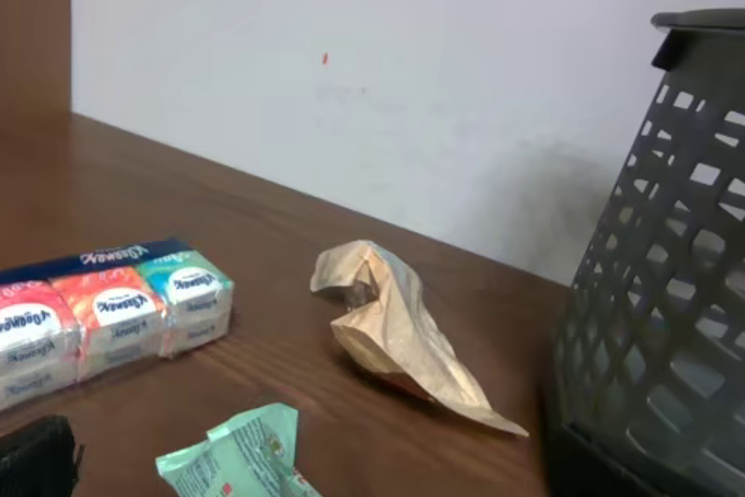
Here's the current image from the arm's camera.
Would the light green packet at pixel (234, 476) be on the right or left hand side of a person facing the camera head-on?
right
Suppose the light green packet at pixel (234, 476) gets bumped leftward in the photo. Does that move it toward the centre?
no
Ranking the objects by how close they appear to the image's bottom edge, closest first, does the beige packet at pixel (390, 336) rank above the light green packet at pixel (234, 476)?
no
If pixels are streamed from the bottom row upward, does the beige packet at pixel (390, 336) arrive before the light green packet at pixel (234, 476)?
no
